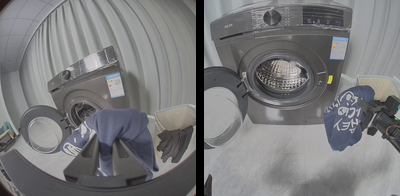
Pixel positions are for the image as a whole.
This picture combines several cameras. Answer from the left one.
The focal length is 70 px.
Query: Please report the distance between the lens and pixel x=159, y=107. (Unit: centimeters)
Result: 68.7 centimeters
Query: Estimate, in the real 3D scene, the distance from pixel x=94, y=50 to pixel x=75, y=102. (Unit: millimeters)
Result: 715 millimeters
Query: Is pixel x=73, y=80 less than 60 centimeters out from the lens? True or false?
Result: true
